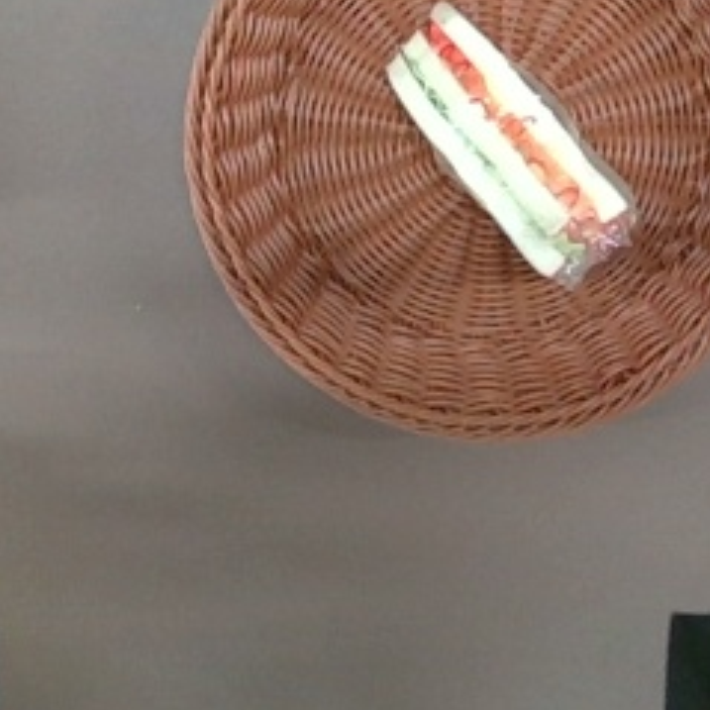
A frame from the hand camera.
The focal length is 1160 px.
A snug case is made for the round reddish-brown wicker basket near (298, 248) and another for the triangular pale-bread sandwich near (509, 141). Which case should the gripper reach for to store the triangular pale-bread sandwich near (509, 141), the smaller box or the bigger box? the smaller box
Does the triangular pale-bread sandwich near (509, 141) lie within pixel columns width / 2 to width? yes
If a gripper can open just wide enough to grasp the round reddish-brown wicker basket near (298, 248), can it open wide enough to grasp the triangular pale-bread sandwich near (509, 141)? yes
